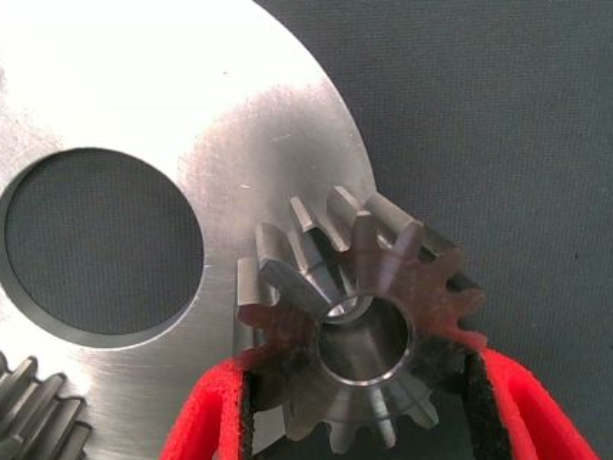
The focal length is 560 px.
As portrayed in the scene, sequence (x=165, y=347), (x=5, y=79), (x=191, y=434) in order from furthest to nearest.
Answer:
(x=165, y=347) > (x=5, y=79) > (x=191, y=434)

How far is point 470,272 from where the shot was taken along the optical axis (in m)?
0.144

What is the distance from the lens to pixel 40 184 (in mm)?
127

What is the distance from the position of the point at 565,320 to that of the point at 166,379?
10.7cm

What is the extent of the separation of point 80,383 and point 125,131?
64mm

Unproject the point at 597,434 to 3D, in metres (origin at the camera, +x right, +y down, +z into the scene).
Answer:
(0.086, 0.061, 0.161)

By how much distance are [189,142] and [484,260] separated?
0.262ft

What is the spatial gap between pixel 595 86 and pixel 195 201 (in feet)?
0.329

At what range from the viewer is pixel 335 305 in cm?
8.5

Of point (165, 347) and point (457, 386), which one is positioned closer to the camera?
point (457, 386)

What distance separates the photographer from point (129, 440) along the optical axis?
0.142 meters

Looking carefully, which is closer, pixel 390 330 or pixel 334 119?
pixel 390 330

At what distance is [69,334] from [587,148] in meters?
0.137

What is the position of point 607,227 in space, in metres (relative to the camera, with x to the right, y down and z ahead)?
(0.079, -0.001, 0.144)

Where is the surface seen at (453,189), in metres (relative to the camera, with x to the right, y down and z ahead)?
(0.037, -0.010, 0.138)

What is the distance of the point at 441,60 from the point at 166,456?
0.103 metres

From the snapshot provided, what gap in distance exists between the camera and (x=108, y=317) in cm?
13.7

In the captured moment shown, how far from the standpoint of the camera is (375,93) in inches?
5.12

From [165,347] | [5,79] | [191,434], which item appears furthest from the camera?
[165,347]

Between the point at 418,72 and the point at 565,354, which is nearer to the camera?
the point at 418,72

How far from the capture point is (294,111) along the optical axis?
4.79 inches

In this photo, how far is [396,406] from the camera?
9.1cm

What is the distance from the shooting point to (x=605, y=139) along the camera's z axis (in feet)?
0.453
